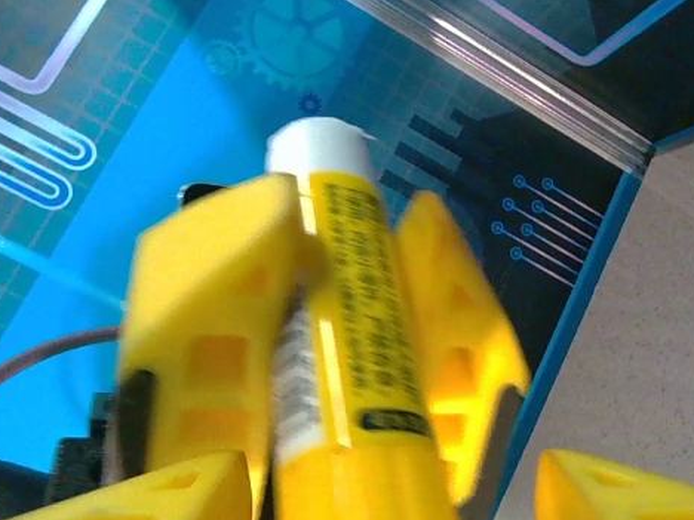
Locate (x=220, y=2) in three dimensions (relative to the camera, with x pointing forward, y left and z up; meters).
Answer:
(0.743, 0.159, 0.326)

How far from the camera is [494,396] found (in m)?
0.106

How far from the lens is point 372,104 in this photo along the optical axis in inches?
30.05

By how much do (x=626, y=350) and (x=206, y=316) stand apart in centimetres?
60.0

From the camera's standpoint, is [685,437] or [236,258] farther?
[685,437]

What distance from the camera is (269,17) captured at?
0.752 meters

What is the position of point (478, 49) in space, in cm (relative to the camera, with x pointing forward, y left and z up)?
(76.9, -17.6, 28.2)

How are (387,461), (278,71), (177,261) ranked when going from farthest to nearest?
1. (278,71)
2. (177,261)
3. (387,461)

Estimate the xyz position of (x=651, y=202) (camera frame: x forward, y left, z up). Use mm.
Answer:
(690, -375, 71)

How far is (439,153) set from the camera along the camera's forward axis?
30.39 inches

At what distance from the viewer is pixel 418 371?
3.57 inches

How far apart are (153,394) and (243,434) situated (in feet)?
0.054

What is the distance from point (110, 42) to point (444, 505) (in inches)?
30.13

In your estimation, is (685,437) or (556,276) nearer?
(685,437)

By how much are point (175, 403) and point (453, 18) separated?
766 mm

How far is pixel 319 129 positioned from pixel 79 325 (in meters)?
0.641

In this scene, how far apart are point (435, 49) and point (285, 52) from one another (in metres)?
0.200

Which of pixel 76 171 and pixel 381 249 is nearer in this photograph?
pixel 381 249

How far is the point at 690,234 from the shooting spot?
587mm

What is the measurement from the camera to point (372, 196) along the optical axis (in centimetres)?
11.5

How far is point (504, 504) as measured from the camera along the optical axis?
66.0 centimetres

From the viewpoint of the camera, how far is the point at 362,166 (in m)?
0.121

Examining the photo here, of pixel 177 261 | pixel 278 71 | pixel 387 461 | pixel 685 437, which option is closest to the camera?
pixel 387 461
